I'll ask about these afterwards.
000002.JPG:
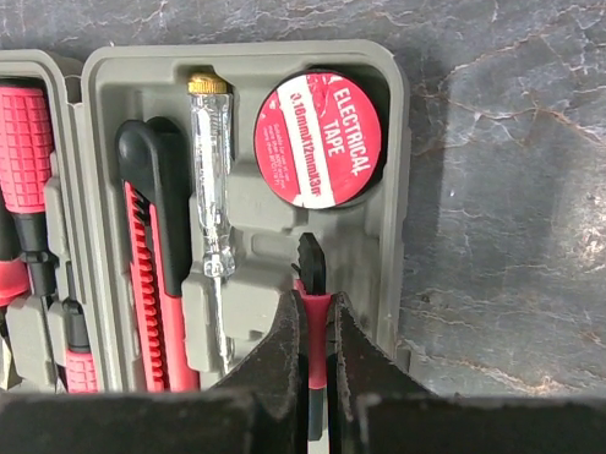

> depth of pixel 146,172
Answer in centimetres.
18.1 cm.
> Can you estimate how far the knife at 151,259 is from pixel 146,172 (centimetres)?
3.7 cm.
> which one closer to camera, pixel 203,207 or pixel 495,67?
Pixel 495,67.
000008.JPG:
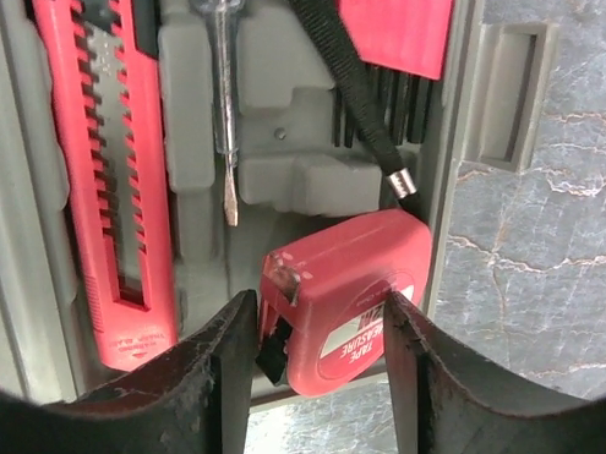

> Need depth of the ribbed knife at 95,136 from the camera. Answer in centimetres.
11.5 cm.
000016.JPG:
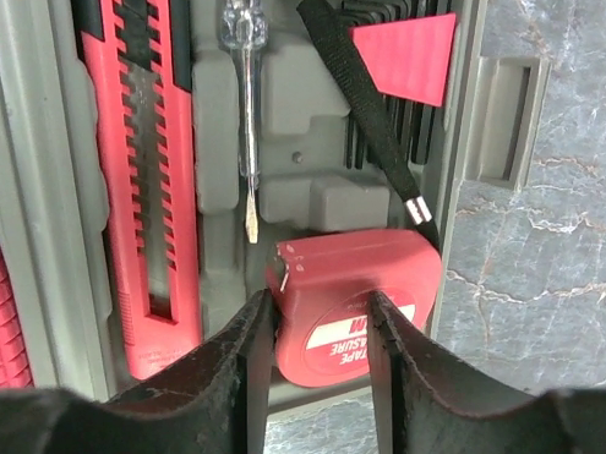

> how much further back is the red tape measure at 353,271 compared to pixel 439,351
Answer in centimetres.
4.4 cm.
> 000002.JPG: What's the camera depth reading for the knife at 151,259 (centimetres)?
19.6 cm.
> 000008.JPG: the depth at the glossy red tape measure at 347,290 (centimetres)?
13.0 cm.
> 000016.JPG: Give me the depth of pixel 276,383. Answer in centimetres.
16.3 cm.
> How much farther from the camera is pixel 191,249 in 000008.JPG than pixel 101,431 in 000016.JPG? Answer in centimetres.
10.2 cm.
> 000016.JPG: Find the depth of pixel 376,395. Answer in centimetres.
12.5 cm.
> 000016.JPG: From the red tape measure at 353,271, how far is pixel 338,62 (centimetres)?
6.1 cm.
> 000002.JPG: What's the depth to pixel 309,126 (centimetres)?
14.7 cm.
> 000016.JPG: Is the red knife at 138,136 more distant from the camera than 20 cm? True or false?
False.
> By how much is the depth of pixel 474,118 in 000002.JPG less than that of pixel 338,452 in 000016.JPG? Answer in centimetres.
7.2 cm.
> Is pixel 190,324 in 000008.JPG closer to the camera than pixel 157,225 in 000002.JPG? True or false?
True.
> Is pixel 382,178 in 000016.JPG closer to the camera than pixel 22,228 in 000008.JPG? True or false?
False.
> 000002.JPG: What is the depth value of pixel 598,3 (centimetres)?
12.7 cm.
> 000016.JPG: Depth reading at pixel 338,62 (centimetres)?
14.0 cm.
